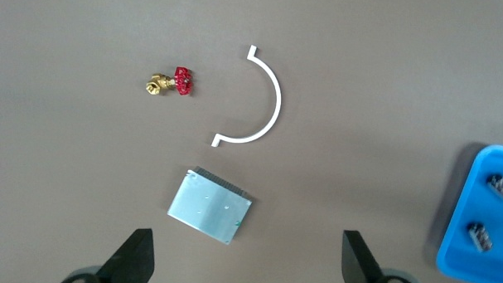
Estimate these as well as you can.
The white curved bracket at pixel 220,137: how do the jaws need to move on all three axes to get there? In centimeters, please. 8 left, 0 up, 43 forward
